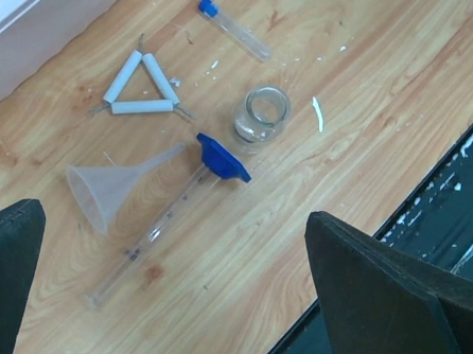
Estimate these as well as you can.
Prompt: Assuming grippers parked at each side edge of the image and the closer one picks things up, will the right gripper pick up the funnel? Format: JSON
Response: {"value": "no"}

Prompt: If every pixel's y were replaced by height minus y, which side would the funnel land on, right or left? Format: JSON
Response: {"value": "left"}

